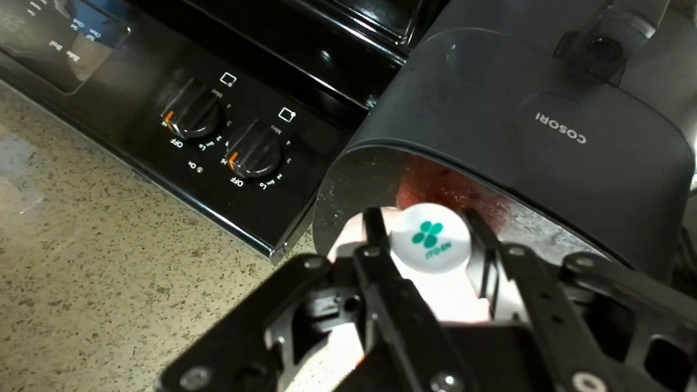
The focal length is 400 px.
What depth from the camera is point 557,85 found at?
0.286 metres

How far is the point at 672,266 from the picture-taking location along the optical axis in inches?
10.85

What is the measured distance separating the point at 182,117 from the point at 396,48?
259 millimetres

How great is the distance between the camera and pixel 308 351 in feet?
0.388

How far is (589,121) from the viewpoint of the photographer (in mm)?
278

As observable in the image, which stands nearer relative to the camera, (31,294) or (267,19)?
(31,294)

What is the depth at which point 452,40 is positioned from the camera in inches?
12.28

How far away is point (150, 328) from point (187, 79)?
25.8 centimetres

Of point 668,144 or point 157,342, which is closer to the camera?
point 668,144

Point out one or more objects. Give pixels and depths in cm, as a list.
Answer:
- white cap (429, 237): 15.7 cm

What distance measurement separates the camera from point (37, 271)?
1.366 ft

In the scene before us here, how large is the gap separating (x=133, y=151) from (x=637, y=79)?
0.426 metres

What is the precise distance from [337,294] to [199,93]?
31.4cm

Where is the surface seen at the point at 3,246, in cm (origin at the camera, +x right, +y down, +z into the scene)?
(-36.7, 5.3, 42.3)

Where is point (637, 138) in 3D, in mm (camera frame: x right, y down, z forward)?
(202, -41, 281)

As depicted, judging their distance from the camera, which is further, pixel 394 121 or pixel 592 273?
pixel 394 121

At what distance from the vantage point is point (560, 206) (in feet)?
0.841

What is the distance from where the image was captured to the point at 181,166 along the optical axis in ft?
1.219
